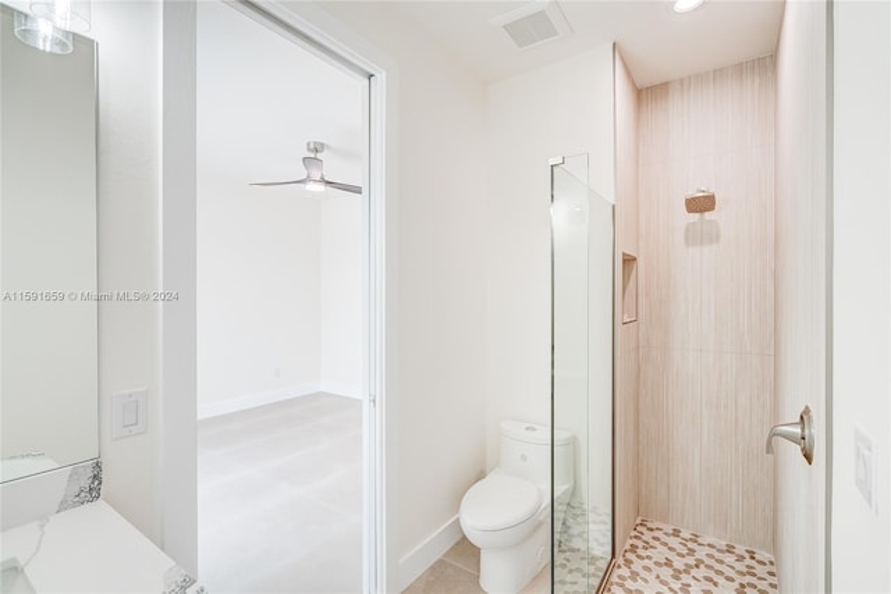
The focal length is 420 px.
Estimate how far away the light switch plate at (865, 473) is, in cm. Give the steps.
Endpoints: (863, 430), (864, 501)
Actual size ≈ 10.1 cm
Apparent size = √((864 − 863)² + (501 − 430)²) = 71 px
Depth = focal length × actual size ÷ apparent size = 420 × 10.1 ÷ 71 = 59.7 cm
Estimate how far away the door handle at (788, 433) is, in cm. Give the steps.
Endpoints: (808, 406), (809, 465)
Actual size ≈ 14.4 cm
Apparent size = √((809 − 808)² + (465 − 406)²) = 59 px
Depth = focal length × actual size ÷ apparent size = 420 × 14.4 ÷ 59 = 102.5 cm
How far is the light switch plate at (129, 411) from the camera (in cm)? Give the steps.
Endpoints: (129, 390), (129, 437)
Actual size ≈ 11.7 cm
Apparent size = 437 − 390 = 47 px
Depth = focal length × actual size ÷ apparent size = 420 × 11.7 ÷ 47 = 104.6 cm
